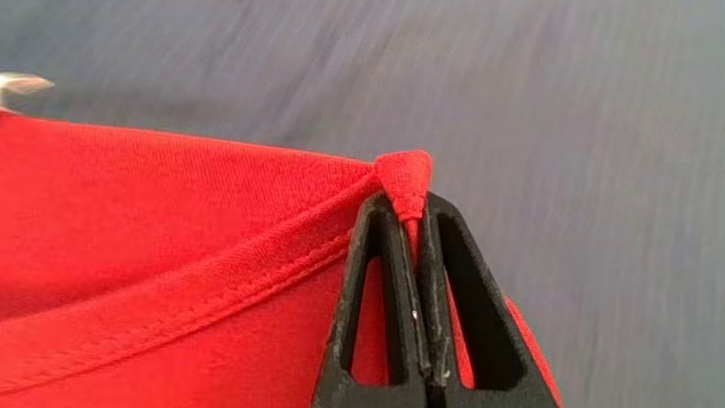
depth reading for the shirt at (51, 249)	15.9 cm
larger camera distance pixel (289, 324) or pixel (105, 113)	pixel (105, 113)
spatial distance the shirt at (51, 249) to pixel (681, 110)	25.2 cm
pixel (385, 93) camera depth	23.3 cm
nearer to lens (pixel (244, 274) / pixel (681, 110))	pixel (244, 274)
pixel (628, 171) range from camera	23.6 cm
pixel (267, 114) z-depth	22.1 cm
